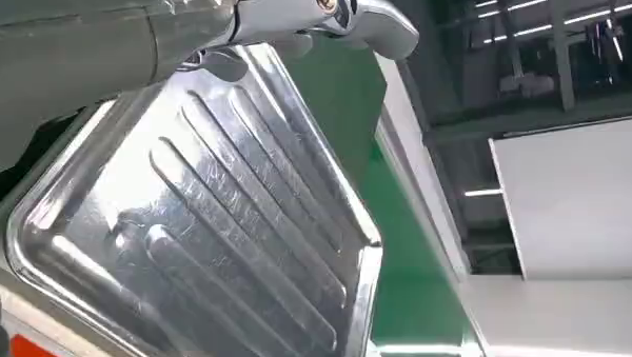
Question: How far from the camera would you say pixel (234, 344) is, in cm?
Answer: That's 28.5 centimeters.

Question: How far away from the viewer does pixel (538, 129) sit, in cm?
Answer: Around 291.7 centimeters.

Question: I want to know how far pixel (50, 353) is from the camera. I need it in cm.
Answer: 19.8 centimeters from the camera.

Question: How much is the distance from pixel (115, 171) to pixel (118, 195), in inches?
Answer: About 0.5 inches.

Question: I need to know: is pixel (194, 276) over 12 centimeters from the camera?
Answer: yes

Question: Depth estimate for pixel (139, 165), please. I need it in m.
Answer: Roughly 0.240 meters from the viewpoint.

